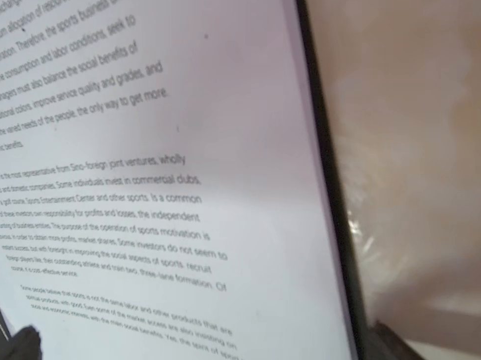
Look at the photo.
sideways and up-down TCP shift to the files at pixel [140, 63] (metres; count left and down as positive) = 0.016, -0.066
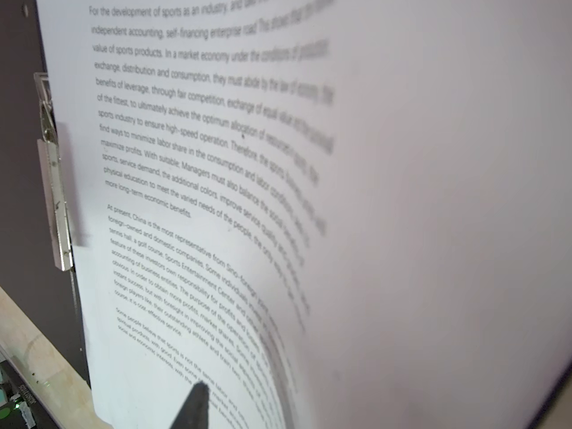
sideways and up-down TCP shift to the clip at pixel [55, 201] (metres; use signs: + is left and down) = 0.118, -0.018
